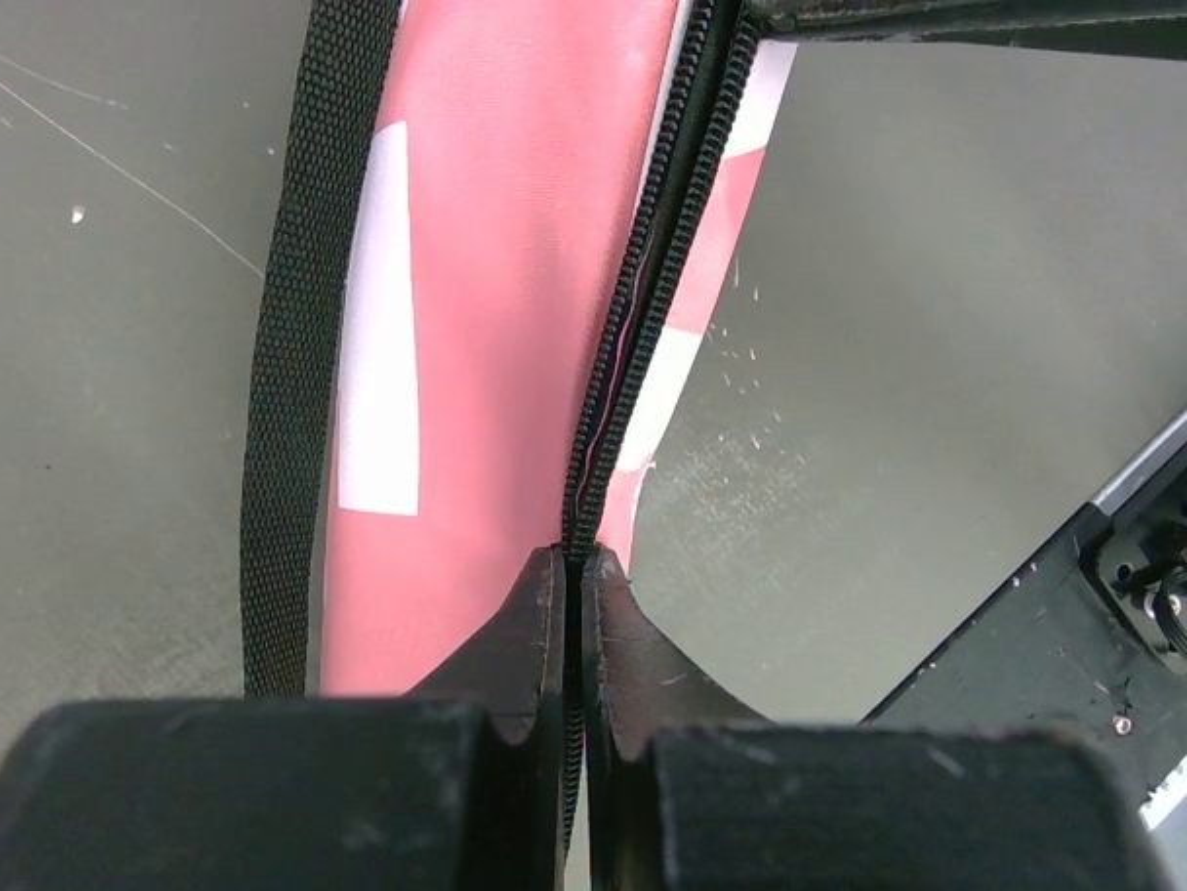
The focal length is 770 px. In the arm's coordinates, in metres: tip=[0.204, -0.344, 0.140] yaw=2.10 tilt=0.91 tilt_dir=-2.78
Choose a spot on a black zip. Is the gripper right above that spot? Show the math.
Black zip: pixel (721, 34)
Spot straight below the gripper: (505, 532)
Offset right in the image ≈ 0.014 m
Offset up in the image ≈ 0.084 m
Image right, in the arm's axes = (cos(yaw), sin(yaw)) = (cos(2.10), sin(2.10)) = (-0.505, 0.863)
Image up, in the arm's axes = (-sin(yaw), cos(yaw)) = (-0.863, -0.505)
Move = offset right × image right + offset up × image up = 0.014 × (-0.505, 0.863) + 0.084 × (-0.863, -0.505) = (-0.080, -0.030) m
Target = tip + move = (0.204, -0.344) + (-0.080, -0.030) = (0.124, -0.374) m
Distance to move = √((-0.080)² + (-0.030)²) = 0.085 m
Lined up (within 0.02 m)? 0.085 ≥ 0.02, so no
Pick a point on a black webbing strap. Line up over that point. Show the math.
Black webbing strap: pixel (348, 49)
Spot straight below the gripper: (505, 532)
Offset right in the image ≈ -0.047 m
Offset up in the image ≈ 0.114 m
Image right, in the arm's axes = (cos(yaw), sin(yaw)) = (cos(2.10), sin(2.10)) = (-0.505, 0.863)
Image up, in the arm's axes = (-sin(yaw), cos(yaw)) = (-0.863, -0.505)
Move = offset right × image right + offset up × image up = -0.047 × (-0.505, 0.863) + 0.114 × (-0.863, -0.505) = (-0.075, -0.098) m
Target = tip + move = (0.204, -0.344) + (-0.075, -0.098) = (0.129, -0.442) m
Distance to move = √((-0.075)² + (-0.098)²) = 0.123 m
Lined up to begin with (within 0.02 m)? 0.123 ≥ 0.02, so no
